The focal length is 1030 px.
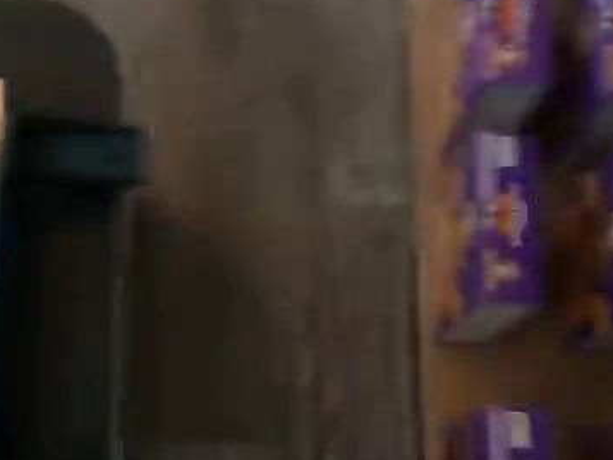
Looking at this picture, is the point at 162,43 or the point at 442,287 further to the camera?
the point at 162,43

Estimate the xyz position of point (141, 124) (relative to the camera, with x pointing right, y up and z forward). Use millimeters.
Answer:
(-180, 115, 1118)

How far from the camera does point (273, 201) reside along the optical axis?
1102mm

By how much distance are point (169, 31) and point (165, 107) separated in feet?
0.30

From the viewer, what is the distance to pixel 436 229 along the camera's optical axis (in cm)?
99.9

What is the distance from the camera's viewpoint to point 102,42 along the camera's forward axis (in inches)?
30.67

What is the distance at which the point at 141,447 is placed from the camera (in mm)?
1025

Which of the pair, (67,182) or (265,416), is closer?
(67,182)

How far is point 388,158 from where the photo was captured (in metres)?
1.12

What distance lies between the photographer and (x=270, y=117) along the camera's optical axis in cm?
112.9

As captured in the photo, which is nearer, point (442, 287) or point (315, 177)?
point (442, 287)

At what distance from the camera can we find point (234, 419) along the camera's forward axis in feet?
3.40

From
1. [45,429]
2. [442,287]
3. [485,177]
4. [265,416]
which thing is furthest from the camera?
[265,416]

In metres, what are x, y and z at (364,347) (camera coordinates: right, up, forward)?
(0.059, -0.119, 1.065)

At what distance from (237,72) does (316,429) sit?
396 mm

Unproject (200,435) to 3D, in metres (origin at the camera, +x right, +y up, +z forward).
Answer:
(-0.106, -0.203, 1.031)

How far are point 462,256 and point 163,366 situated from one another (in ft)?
1.12

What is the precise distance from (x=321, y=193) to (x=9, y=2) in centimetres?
42.9

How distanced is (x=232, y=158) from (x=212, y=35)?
5.91 inches

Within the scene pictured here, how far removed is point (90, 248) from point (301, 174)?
1.358ft

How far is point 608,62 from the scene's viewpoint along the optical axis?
86.1cm

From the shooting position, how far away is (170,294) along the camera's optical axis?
1.07m

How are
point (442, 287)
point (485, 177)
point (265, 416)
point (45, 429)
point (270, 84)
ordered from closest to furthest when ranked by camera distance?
1. point (45, 429)
2. point (485, 177)
3. point (442, 287)
4. point (265, 416)
5. point (270, 84)
